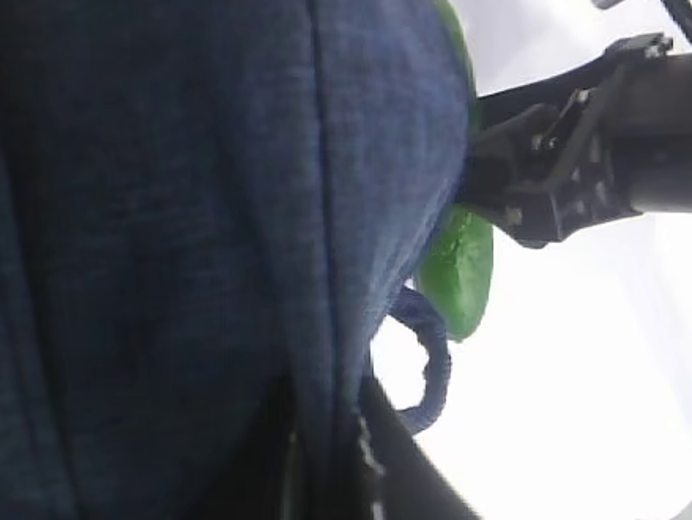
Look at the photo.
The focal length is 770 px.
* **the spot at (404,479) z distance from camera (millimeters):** 87
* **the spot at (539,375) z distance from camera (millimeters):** 446
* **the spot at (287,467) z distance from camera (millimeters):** 89
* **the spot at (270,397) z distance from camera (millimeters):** 108
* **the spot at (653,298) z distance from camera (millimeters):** 509
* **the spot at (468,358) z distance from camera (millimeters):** 412
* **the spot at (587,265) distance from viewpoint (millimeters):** 469
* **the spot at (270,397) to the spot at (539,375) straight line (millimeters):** 362
